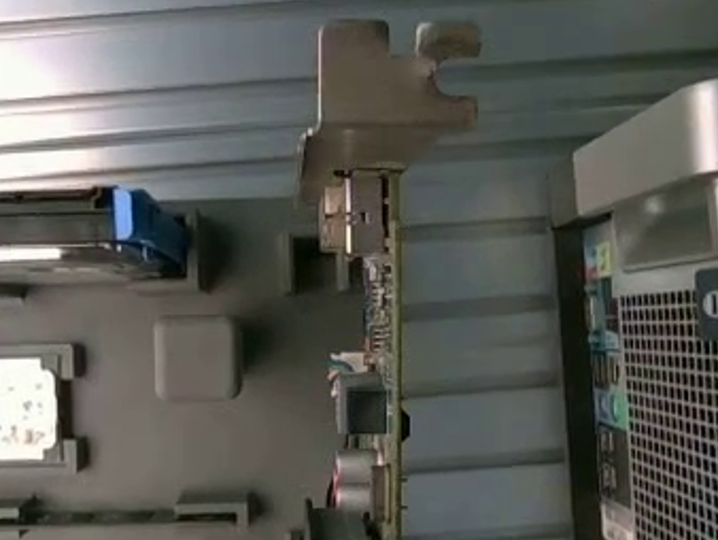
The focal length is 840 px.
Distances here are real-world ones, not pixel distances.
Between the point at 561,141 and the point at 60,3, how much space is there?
0.877 feet

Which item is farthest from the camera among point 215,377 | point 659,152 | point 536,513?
point 536,513

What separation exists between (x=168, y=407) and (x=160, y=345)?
14.4 cm

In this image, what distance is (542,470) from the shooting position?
1.417 ft

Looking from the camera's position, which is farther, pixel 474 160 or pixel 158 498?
pixel 474 160

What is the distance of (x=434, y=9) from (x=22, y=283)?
250 mm

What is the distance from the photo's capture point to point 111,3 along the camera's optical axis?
1.423ft

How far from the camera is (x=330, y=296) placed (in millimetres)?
427

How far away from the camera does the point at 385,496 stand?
152 mm

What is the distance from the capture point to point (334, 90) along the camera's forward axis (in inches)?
5.16

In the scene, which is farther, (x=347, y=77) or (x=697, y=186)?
(x=697, y=186)

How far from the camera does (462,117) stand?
13.2 centimetres

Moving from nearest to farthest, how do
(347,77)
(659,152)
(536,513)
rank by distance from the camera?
(347,77), (659,152), (536,513)

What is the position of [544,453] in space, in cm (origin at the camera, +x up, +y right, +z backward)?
(-9.5, 9.6, -43.3)

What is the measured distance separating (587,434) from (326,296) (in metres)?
0.148

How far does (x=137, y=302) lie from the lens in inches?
16.44

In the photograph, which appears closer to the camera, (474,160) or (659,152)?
(659,152)

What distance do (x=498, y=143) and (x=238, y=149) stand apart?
133 mm

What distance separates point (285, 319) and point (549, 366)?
138 millimetres

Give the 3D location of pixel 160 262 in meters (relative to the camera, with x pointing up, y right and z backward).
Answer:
(0.003, -0.083, -0.348)

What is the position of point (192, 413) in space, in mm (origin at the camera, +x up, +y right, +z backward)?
(-73, -85, -417)

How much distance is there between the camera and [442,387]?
43.2 cm

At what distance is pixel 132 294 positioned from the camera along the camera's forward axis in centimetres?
41.7
